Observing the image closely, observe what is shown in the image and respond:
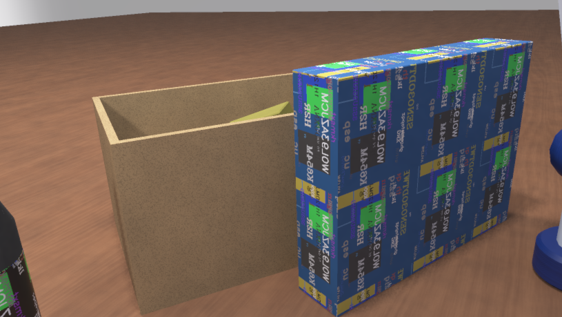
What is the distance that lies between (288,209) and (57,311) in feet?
0.798

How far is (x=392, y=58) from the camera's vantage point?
1.387ft

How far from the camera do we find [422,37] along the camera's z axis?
2430 mm

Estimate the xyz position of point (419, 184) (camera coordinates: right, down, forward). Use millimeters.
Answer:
(134, 25, 441)

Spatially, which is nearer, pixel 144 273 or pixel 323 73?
pixel 323 73

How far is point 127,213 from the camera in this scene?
1.311 ft

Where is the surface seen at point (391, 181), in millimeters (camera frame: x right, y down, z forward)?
(100, 21, 414)

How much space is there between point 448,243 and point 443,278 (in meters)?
0.050

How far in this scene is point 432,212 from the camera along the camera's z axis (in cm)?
46.8

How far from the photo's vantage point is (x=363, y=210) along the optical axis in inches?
15.79

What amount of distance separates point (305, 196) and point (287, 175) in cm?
4.8

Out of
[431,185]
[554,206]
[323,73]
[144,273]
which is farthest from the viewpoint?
[554,206]

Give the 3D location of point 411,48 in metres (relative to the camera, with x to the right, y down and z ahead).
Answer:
(0.584, -0.491, 2.052)

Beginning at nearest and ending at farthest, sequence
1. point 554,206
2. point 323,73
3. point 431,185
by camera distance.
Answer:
1. point 323,73
2. point 431,185
3. point 554,206

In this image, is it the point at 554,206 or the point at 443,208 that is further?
the point at 554,206

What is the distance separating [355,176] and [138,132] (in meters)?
0.310

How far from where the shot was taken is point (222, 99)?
1.995 ft

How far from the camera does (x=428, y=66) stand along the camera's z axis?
40.2 centimetres

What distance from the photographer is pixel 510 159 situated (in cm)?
53.9

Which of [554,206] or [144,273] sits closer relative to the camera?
[144,273]

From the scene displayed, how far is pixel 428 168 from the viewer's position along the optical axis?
44.4 centimetres

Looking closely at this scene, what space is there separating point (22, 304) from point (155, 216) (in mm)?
121

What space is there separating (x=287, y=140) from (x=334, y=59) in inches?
57.27
